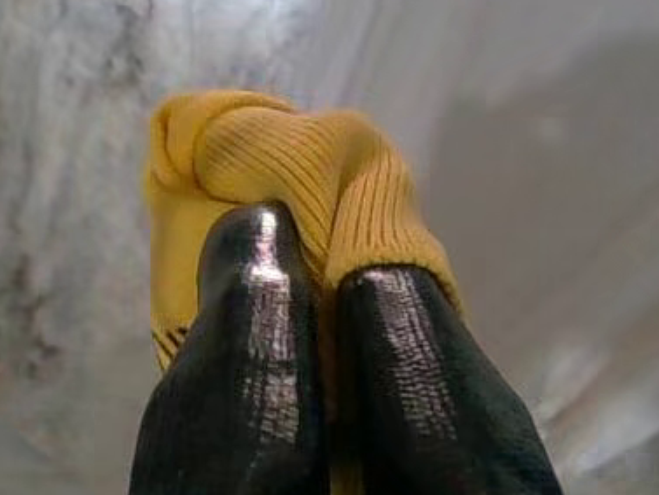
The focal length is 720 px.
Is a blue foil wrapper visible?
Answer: no
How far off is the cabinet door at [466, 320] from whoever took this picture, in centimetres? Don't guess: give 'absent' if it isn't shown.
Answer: absent
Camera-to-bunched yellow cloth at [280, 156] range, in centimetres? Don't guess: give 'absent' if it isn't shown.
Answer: 9.2
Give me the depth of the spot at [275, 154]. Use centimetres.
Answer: 9.3
